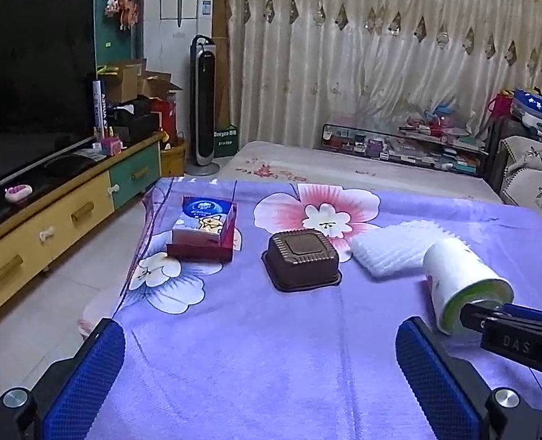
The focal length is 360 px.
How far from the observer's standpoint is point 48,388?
6.8 centimetres

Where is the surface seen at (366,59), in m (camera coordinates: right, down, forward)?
(0.757, -1.255, 2.535)

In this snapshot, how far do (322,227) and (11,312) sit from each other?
133.9cm

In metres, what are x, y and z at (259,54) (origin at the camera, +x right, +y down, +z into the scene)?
(-0.082, -1.310, 2.605)

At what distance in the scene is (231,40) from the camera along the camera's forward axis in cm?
259.2

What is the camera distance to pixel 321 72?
2.632m

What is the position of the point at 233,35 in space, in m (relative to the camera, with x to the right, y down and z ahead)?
(-0.287, -1.477, 2.567)

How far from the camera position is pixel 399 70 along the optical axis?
99.02 inches

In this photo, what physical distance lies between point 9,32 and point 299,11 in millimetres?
2045

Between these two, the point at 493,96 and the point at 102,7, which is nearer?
the point at 102,7

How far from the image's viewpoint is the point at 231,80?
107.71 inches

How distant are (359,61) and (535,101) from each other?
1384 millimetres

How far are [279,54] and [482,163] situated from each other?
1747mm

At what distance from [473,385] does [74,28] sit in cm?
201.0

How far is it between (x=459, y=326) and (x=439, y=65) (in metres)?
2.751

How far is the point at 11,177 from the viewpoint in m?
1.278

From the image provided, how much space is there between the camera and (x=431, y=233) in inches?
15.89

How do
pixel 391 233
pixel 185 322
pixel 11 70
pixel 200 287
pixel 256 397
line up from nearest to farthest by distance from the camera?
pixel 256 397
pixel 185 322
pixel 200 287
pixel 391 233
pixel 11 70

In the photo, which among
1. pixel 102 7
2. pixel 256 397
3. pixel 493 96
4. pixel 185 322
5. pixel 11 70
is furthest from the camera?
pixel 493 96

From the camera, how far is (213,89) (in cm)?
229.8

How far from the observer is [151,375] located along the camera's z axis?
22.9cm

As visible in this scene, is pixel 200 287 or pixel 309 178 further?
pixel 309 178

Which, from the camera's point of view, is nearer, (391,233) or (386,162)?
(391,233)
